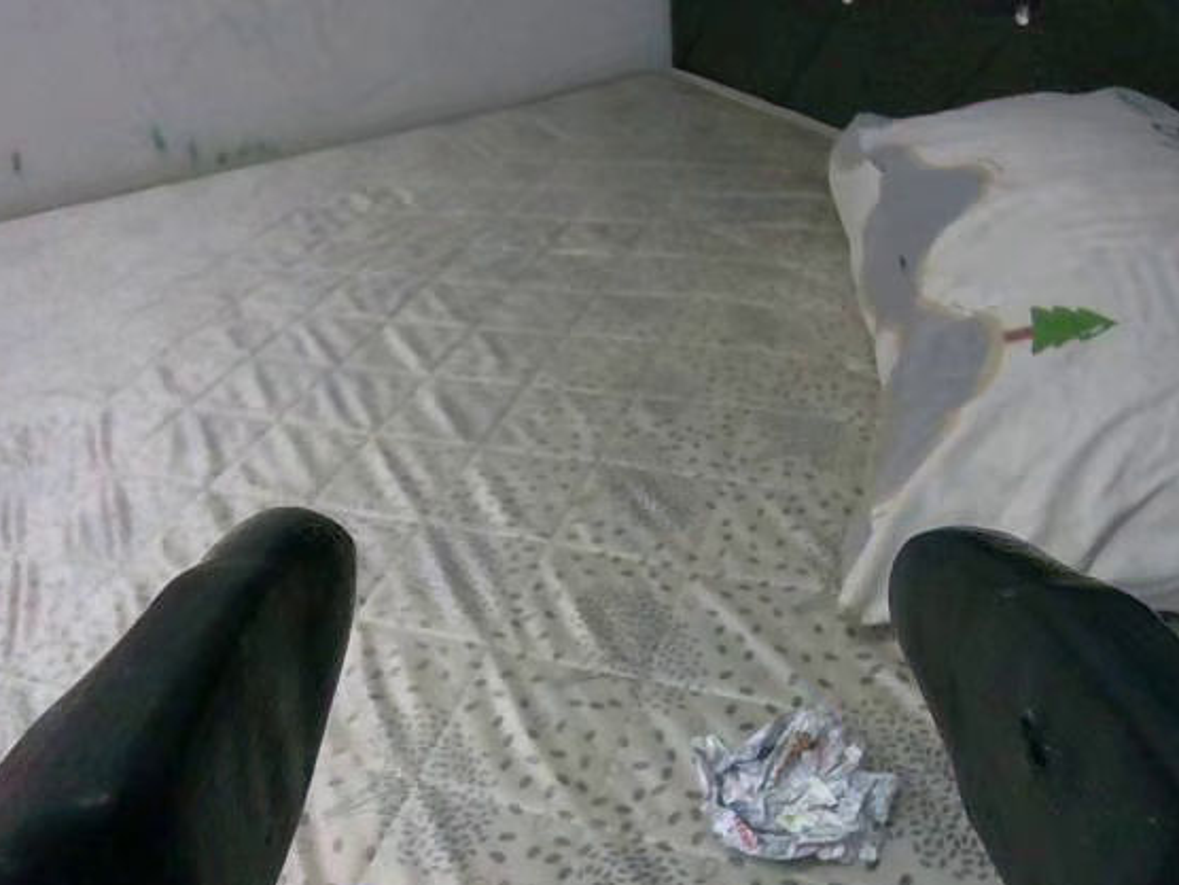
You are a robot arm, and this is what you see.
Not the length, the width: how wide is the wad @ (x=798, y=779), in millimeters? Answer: 94
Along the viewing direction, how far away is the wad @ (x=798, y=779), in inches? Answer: 16.3
